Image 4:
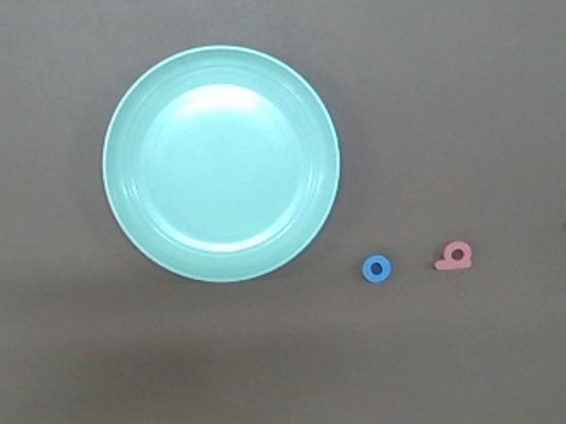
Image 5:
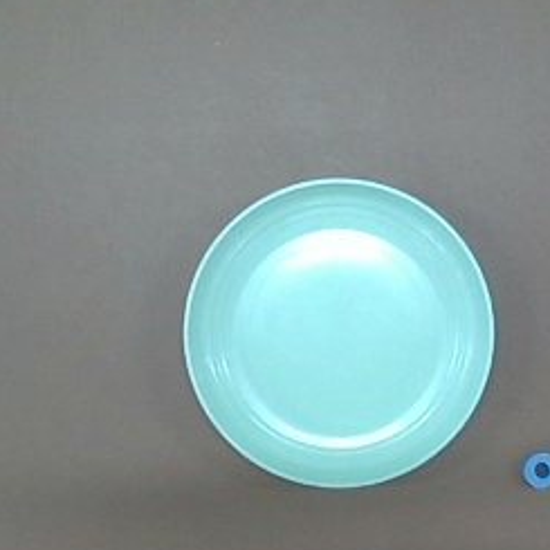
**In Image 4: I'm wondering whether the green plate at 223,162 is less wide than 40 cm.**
yes

